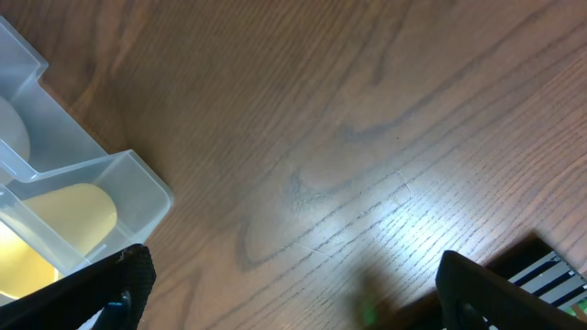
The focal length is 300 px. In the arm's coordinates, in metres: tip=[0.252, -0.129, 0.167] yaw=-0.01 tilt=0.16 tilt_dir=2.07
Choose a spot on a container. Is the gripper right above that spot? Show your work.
Container: pixel (66, 163)
Where the gripper would land: (308, 147)
Error right in the image ≈ -0.242 m
Error up in the image ≈ -0.024 m
Image right, in the arm's axes = (cos(yaw), sin(yaw)) = (cos(-0.01), sin(-0.01)) = (1.000, -0.010)
Image up, in the arm's axes = (-sin(yaw), cos(yaw)) = (0.010, 1.000)
Move = error right × image right + error up × image up = -0.242 × (1.000, -0.010) + (-0.024) × (0.010, 1.000) = (-0.242, -0.022) m
Target = tip + move = (0.252, -0.129) + (-0.242, -0.022) = (0.010, -0.151) m
Distance to move = √((-0.242)² + (-0.022)²) = 0.243 m
Lined up (within 0.02 m)? 0.243 ≥ 0.02, so no
